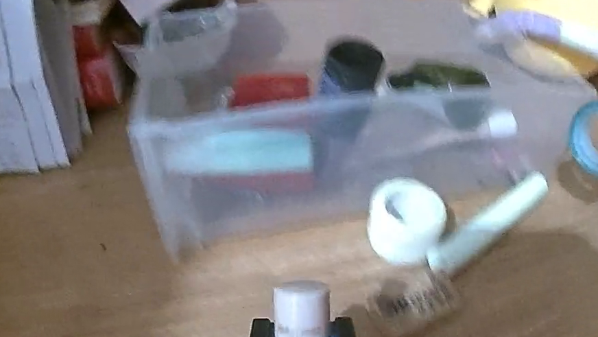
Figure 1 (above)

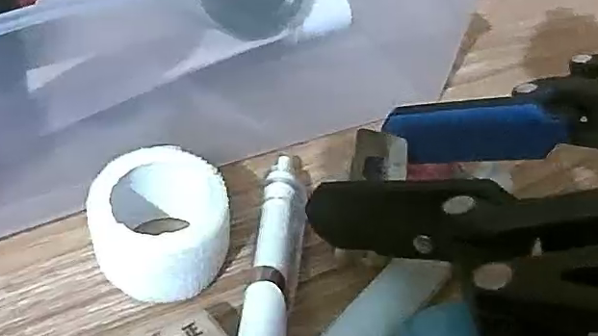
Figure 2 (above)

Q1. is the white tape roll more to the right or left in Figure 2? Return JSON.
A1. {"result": "left"}

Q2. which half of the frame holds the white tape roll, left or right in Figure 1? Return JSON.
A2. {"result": "right"}

